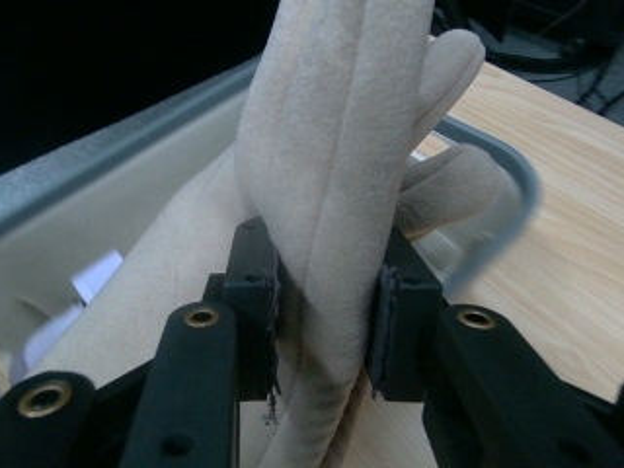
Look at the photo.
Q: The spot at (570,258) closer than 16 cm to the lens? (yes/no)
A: No.
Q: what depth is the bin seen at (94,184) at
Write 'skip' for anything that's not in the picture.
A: 25.0 cm.
